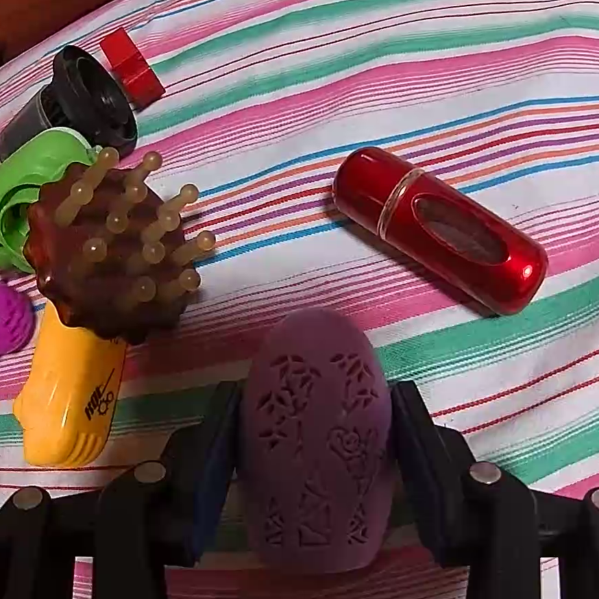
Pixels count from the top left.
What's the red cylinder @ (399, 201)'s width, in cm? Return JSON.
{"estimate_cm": 2.5}
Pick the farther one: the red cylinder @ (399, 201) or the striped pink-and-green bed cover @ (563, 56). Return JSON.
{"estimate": "striped pink-and-green bed cover"}
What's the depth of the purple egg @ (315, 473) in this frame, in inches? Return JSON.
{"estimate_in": 3.6}
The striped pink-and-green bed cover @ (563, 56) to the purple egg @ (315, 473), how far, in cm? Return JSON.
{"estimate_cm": 20.7}
